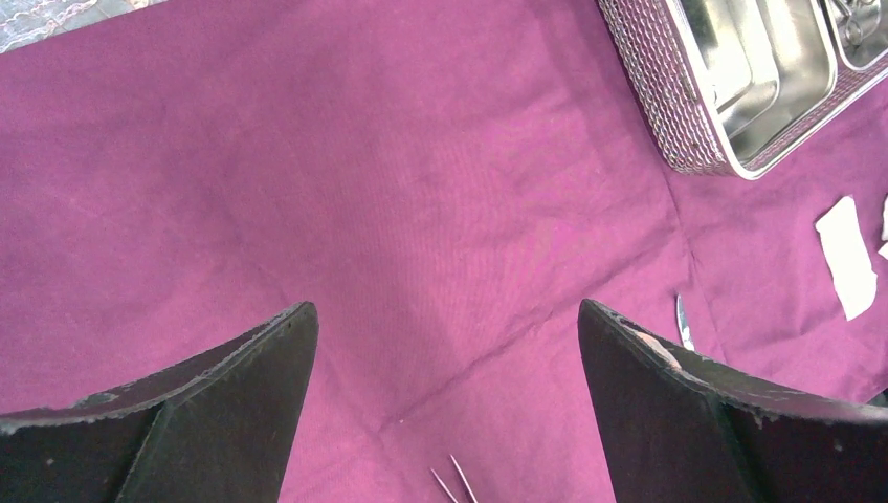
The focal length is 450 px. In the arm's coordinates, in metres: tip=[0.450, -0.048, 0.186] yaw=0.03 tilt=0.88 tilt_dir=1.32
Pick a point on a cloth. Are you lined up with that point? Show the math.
Cloth: pixel (380, 157)
Spot straight below the gripper: (369, 269)
Error right in the image ≈ 0.008 m
Error up in the image ≈ 0.076 m
Image right, in the arm's axes = (cos(yaw), sin(yaw)) = (cos(0.03), sin(0.03)) = (1.000, 0.030)
Image up, in the arm's axes = (-sin(yaw), cos(yaw)) = (-0.030, 1.000)
Move = error right · image right + error up · image up = 0.008 · (1.000, 0.030) + 0.076 · (-0.030, 1.000) = (0.006, 0.076) m
Goal = tip + move = (0.450, -0.048) + (0.006, 0.076) = (0.456, 0.028) m
Distance to move = √(0.006² + 0.076²) = 0.076 m
Lined up (within 0.02 m)? 0.076 ≥ 0.02, so no
